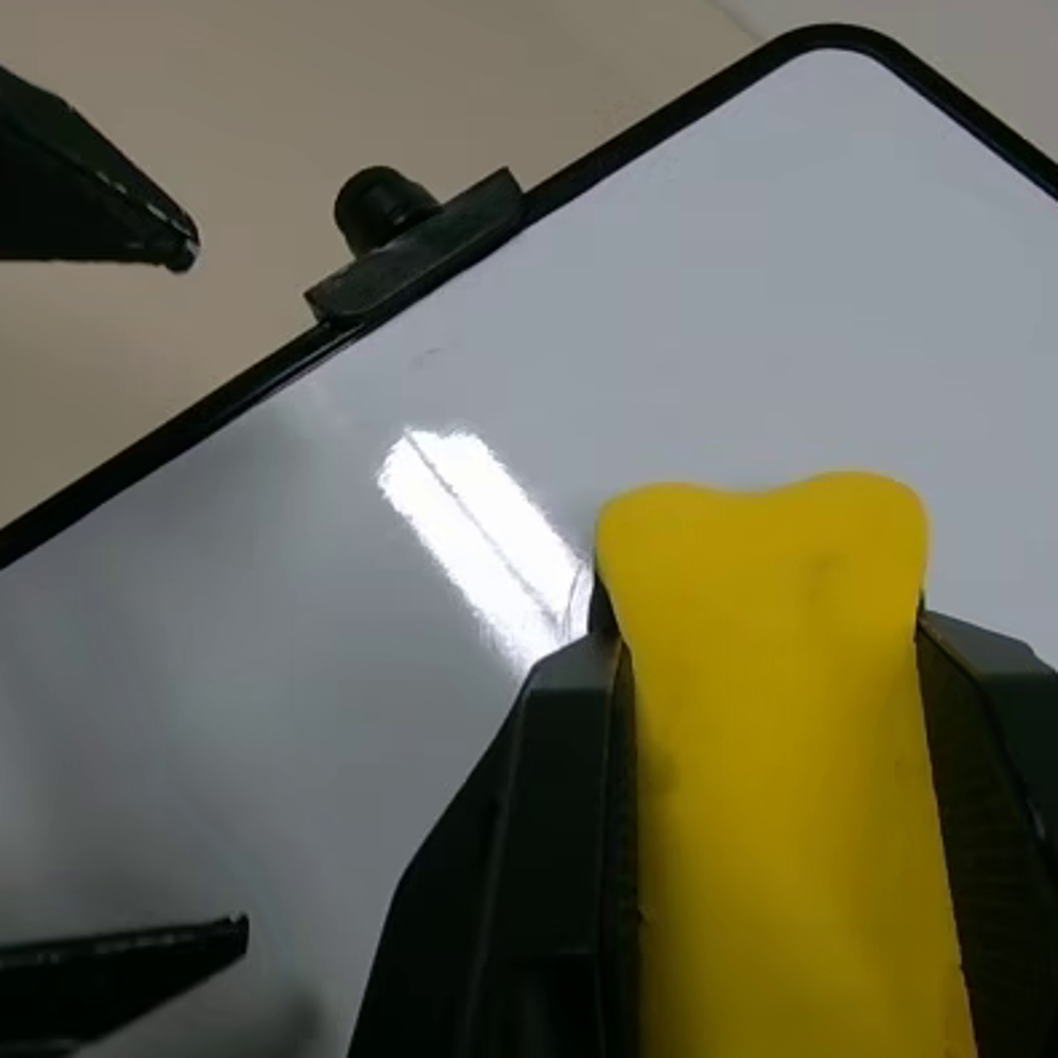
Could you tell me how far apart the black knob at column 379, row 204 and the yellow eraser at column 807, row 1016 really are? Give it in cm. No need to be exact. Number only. 11
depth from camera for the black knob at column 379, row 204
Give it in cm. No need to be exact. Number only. 14
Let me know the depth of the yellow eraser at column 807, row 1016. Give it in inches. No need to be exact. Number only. 3
